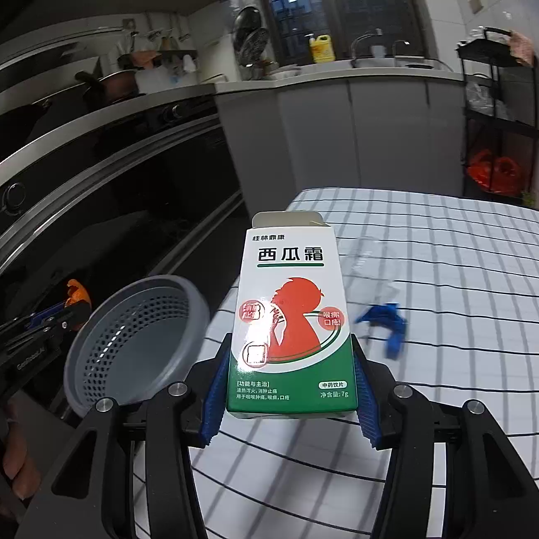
Planning a pinch grasp on the carton: how wide is it? Tell me briefly. The real-world width of the carton is close to 4.8 centimetres.
How far is the carton from me, looking through this camera? Tell me briefly. Measured from the camera, the carton is 9.8 centimetres away.
